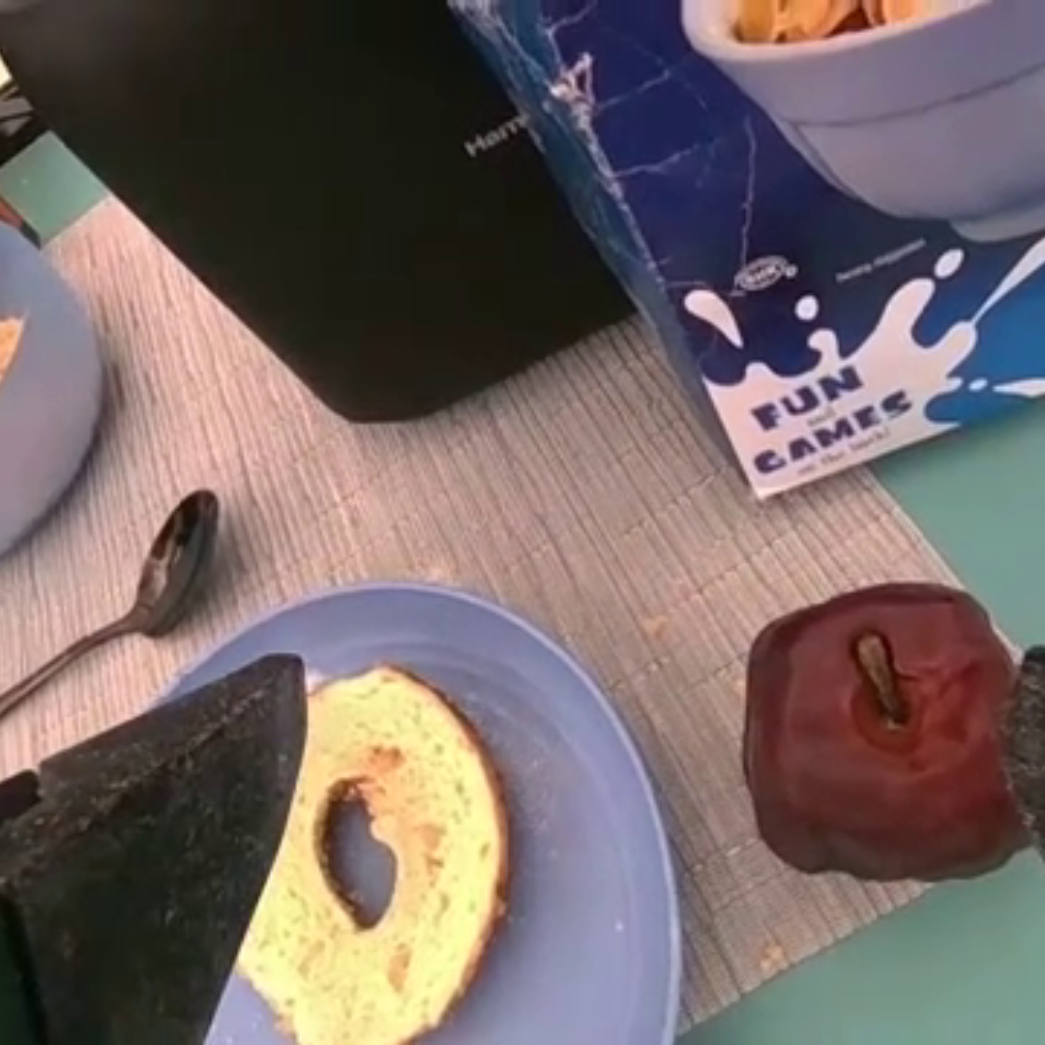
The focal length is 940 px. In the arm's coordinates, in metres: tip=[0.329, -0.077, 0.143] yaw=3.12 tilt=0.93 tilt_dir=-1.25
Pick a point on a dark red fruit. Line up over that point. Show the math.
Dark red fruit: at (886, 735)
Spot straight below the gripper: (792, 817)
Error right in the picture: about 0.020 m
Error up in the picture: about 0.012 m
Picture right, in the arm's axes = (cos(yaw), sin(yaw)) = (cos(3.12), sin(3.12)) = (-1.000, 0.022)
Picture up, in the arm's axes = (-sin(yaw), cos(yaw)) = (-0.022, -1.000)
Move = error right * picture right + error up * picture up = 0.020 * (-1.000, 0.022) + 0.012 * (-0.022, -1.000) = (-0.020, -0.012) m
Goal = tip + move = (0.329, -0.077) + (-0.020, -0.012) = (0.309, -0.089) m
Distance to move = sqrt((-0.020)^2 + (-0.012)^2) = 0.023 m
Lined up already (within 0.02 m)? 0.023 >= 0.02, so no
